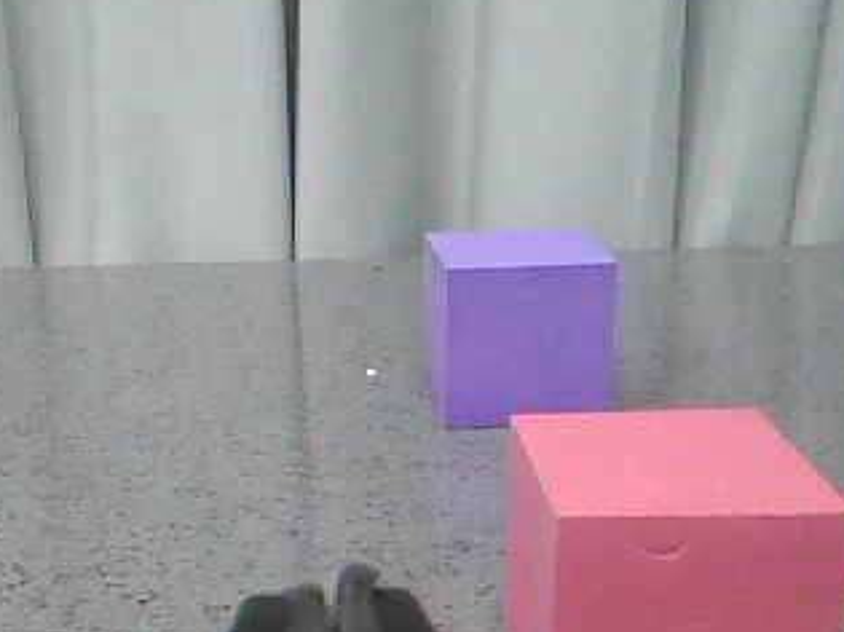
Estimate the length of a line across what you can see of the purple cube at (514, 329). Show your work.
Actual size ≈ 6.4 cm
Edge pixels: (430, 329), (612, 329)
Size in pixels = 612 − 430 = 182 px
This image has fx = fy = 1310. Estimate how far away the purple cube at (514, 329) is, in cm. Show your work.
Depth = focal length × actual size / size in pixels = 1310 × 6.4 / 182 = 46.1 cm
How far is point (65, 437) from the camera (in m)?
0.470
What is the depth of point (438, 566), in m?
0.365
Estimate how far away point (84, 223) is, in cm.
72.0
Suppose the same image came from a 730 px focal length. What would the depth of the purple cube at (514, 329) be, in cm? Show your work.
Depth = focal length × actual size / size in pixels = 730 × 6.4 / 182 = 25.7 cm
